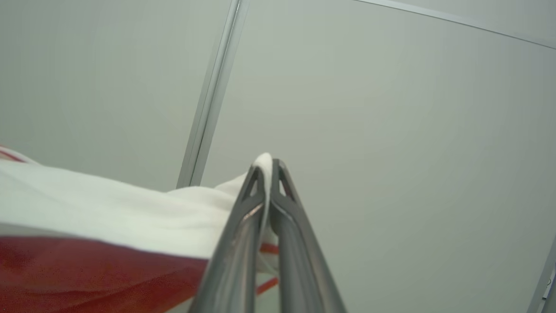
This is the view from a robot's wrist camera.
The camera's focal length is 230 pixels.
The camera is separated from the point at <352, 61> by 657 millimeters.
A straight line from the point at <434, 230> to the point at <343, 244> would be 262 millimeters long.
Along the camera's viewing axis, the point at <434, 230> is 661 millimeters out.
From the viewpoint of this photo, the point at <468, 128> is 651 millimeters away.
